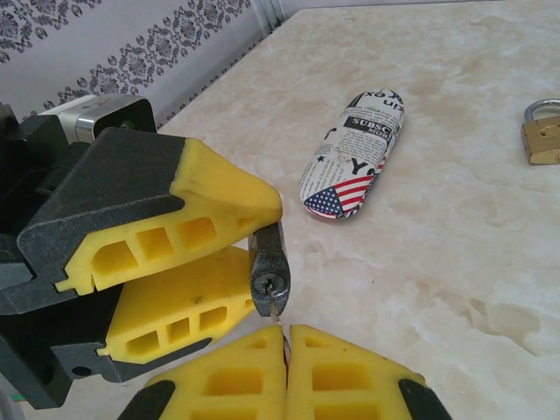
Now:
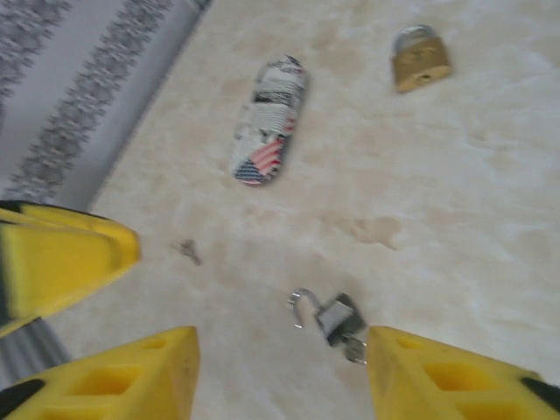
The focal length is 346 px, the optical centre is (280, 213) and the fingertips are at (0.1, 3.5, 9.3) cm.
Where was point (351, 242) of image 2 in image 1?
[463, 327]
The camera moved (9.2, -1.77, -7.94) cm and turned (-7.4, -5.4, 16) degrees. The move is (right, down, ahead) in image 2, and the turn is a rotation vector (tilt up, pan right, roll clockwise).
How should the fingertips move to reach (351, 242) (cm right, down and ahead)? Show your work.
In image 1: (463, 327)
Lens distortion: small
Corrected for the turn = (463, 327) rotated by (7.4, 5.4, -16) degrees = (521, 224)
Disparity in x = 521 - 351 = 170 px
Pixels from centre = 521 - 280 = 241 px
Depth = (focal length · move right - pixels from centre · move ahead) / disparity = (346 · 9.2 - 241 · (-7.94)) / 170 = (3183.2 - (-1913.54)) / 170 = 5096.74 / 170 = 30.0 cm
Right of the camera = (x - centre x) · depth / focal length = (351 - 280) · 30.0 / 346 = 6.2 cm
Down from the camera = (y - centre y) · depth / focal length = (242 - 213) · 30.0 / 346 = 2.5 cm
From the fingertips = (right, down, depth) - fingertips = (6.2, 2.5, 30.0) - (0.1, 3.5, 9.3) = (6.1, -1.0, 20.7) cm
Between the fingers? no
